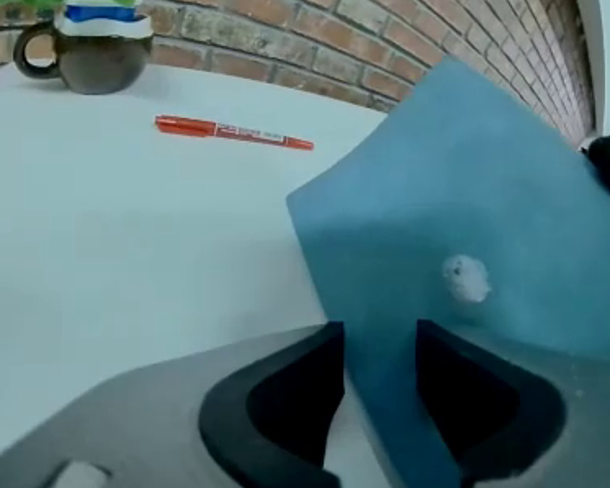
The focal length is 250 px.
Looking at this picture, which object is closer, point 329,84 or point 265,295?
point 265,295

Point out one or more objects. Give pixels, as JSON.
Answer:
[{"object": "notebook", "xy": [520, 230]}]

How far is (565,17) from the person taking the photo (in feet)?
1.081

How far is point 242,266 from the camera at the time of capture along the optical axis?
14.0cm

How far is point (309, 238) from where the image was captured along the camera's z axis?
0.515 ft

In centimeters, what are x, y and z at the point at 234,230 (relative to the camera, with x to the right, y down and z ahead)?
(-4.2, -0.8, 15.3)

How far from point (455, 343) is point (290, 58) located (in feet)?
1.674

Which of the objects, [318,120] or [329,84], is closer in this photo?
[318,120]

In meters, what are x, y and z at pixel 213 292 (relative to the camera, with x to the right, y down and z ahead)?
(-0.045, 0.024, 0.126)

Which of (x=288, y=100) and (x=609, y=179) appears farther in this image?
(x=288, y=100)

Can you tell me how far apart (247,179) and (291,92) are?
23.7cm

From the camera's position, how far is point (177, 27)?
0.306 m

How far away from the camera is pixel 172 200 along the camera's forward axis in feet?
0.499

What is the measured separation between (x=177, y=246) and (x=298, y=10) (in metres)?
0.445

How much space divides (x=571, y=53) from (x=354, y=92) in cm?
115.2

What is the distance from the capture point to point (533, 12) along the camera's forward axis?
1.091 feet

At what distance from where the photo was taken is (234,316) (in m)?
0.121

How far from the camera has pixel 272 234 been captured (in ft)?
0.521
